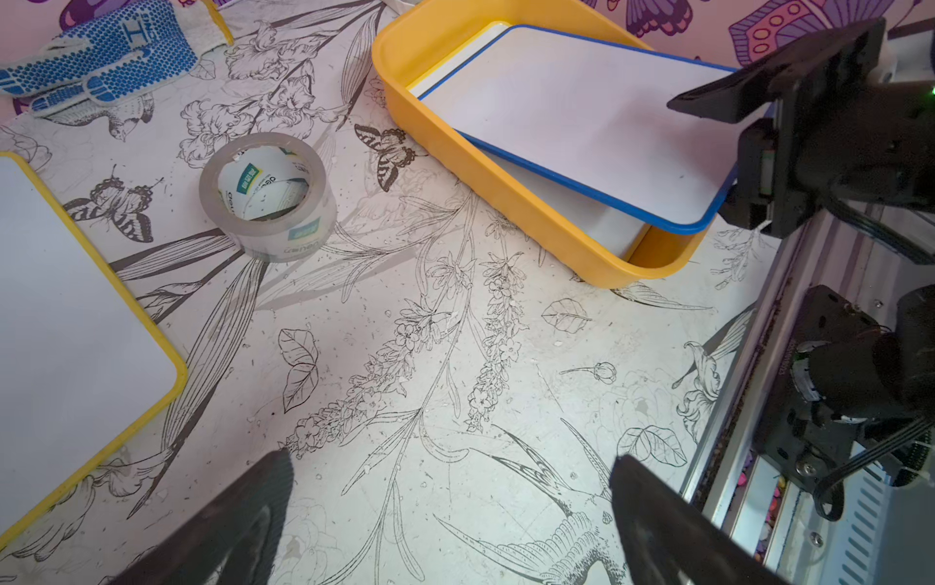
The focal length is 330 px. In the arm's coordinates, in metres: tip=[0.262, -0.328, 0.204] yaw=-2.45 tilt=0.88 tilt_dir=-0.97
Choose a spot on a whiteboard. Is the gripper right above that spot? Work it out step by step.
Whiteboard: at (556, 100)
Where the gripper would land: (427, 449)
Gap right in the picture: about 0.120 m
Gap up in the picture: about 0.299 m
Picture right, in the arm's axes = (cos(yaw), sin(yaw)) = (cos(-2.45), sin(-2.45)) = (-0.770, -0.638)
Picture up, in the arm's axes = (-sin(yaw), cos(yaw)) = (0.638, -0.770)
Move = gap right * picture right + gap up * picture up = 0.120 * (-0.770, -0.638) + 0.299 * (0.638, -0.770) = (0.098, -0.307) m
Target = tip + move = (0.262, -0.328) + (0.098, -0.307) = (0.360, -0.635) m
Distance to move = sqrt(0.098^2 + (-0.307)^2) = 0.322 m
Lined up (within 0.02 m)? 0.322 >= 0.02, so no
